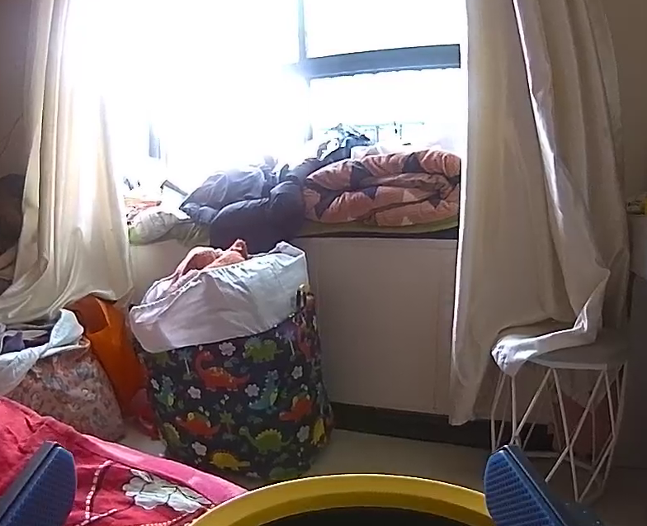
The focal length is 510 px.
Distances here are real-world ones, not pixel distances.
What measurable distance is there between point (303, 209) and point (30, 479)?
1.523 meters

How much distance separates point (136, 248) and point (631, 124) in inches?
68.24

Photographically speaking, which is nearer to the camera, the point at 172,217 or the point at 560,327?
the point at 560,327

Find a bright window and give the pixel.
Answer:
[294, 7]

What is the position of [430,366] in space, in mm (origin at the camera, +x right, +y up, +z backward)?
(323, -304, -1476)

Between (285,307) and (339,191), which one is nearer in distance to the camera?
(285,307)

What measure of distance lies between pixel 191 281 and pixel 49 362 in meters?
0.555

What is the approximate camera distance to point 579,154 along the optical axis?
105.7cm

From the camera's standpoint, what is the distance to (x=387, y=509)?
0.363 metres

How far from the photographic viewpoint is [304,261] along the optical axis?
1436mm

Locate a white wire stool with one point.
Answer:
(558, 411)

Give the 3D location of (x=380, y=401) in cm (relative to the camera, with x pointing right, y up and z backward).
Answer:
(18.5, -43.3, -154.8)

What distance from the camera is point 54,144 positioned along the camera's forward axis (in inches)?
65.77

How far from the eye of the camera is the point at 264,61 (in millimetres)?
2368

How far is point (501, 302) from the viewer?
4.060 ft

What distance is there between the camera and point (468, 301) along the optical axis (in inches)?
49.09

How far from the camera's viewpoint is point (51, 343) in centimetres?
138.7

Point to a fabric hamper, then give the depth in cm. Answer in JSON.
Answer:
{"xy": [244, 403], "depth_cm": 123.3}

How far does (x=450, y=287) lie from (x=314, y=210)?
0.486 meters

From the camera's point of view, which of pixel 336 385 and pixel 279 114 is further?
pixel 279 114
